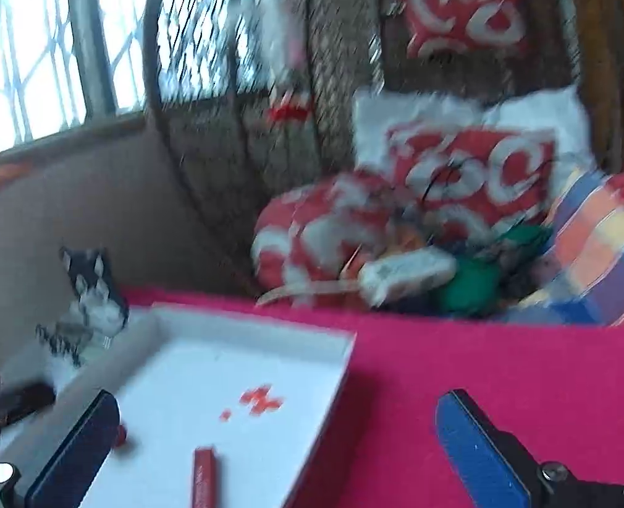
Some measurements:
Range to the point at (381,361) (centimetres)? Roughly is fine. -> It's 37 cm away.
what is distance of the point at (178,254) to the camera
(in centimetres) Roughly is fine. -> Close to 76 cm.
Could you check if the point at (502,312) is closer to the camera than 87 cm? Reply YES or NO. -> YES
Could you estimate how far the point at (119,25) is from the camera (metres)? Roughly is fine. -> The point at (119,25) sits about 0.80 m away.
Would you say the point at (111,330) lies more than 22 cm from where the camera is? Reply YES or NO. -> YES
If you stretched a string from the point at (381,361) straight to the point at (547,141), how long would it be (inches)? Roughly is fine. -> I get 25 in.
